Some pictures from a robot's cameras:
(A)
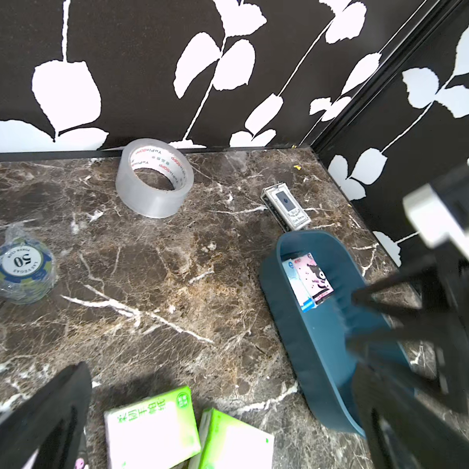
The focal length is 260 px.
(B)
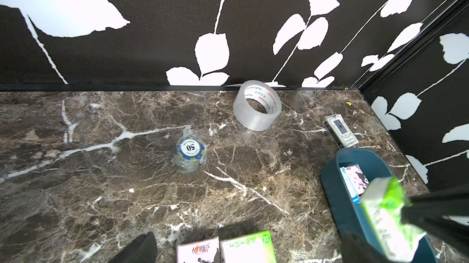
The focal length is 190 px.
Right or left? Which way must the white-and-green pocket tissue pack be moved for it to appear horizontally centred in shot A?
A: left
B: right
B
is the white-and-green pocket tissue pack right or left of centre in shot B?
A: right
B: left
A
